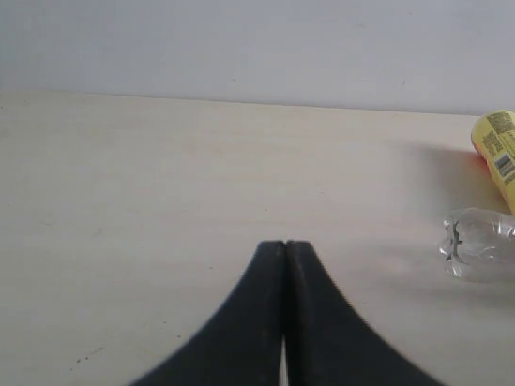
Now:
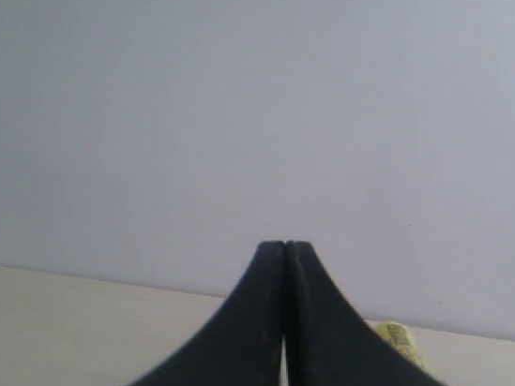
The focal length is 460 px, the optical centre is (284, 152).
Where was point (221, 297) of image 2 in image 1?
[321, 107]
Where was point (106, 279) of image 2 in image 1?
[208, 99]
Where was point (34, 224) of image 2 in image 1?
[130, 52]
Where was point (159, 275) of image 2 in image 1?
[256, 91]
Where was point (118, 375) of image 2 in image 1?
[235, 176]
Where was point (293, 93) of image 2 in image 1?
out of view
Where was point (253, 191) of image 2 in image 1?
out of view
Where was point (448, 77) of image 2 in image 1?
out of view
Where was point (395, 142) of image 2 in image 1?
out of view
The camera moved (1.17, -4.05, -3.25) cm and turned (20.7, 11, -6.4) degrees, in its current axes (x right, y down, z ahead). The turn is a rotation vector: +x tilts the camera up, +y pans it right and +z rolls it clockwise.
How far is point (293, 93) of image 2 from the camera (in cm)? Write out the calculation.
Same point in image 1: out of view, so can't triangulate
Depth ≈ 66.1 cm
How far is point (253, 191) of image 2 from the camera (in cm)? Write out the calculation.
Same point in image 1: out of view, so can't triangulate
Depth ≈ 68.7 cm
